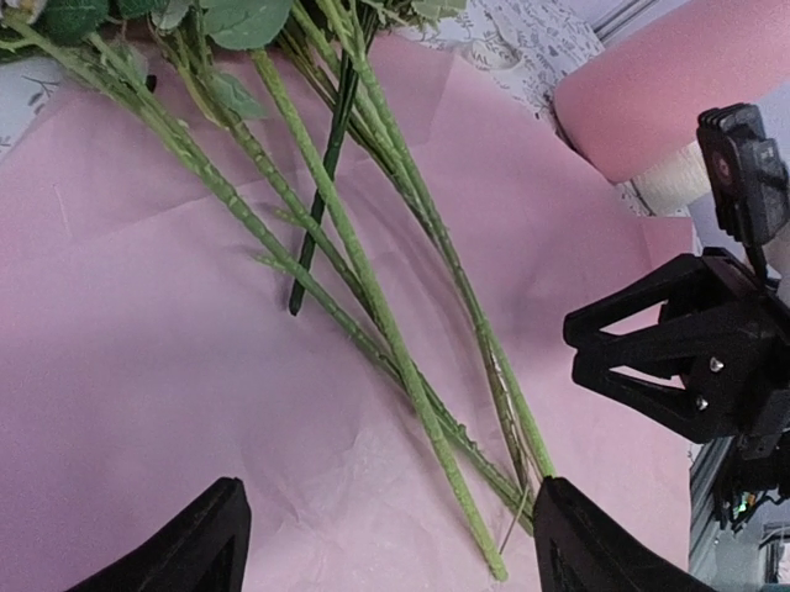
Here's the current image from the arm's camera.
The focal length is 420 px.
Question: If something struck the paper near [161, 375] on its right as seen in the photo, would the paper near [161, 375] move toward the edge or the middle of the frame?
Answer: the edge

Question: Should someone push the stem near [269, 77] leftward, as the camera sees it, to bring it within the gripper's reach?
Answer: no

